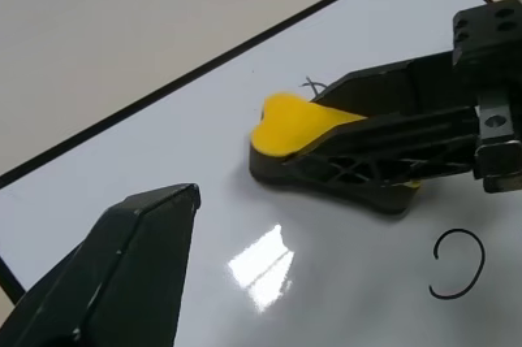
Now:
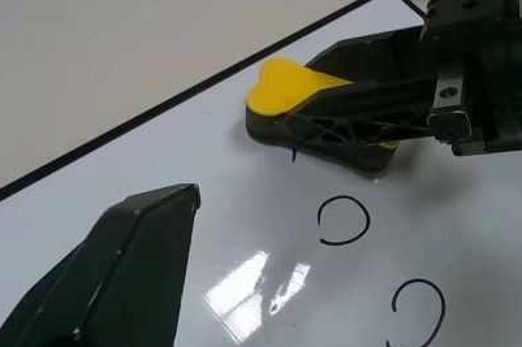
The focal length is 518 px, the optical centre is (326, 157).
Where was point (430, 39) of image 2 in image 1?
moved
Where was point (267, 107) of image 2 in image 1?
moved
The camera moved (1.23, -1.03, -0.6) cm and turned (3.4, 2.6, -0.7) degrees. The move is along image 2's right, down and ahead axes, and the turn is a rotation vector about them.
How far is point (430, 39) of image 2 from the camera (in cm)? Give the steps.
Same point in image 1: it moved, so can't triangulate
Depth by eye ≈ 17.7 cm
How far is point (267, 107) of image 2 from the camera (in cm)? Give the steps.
Same point in image 1: it moved, so can't triangulate
Depth by eye ≈ 22.6 cm
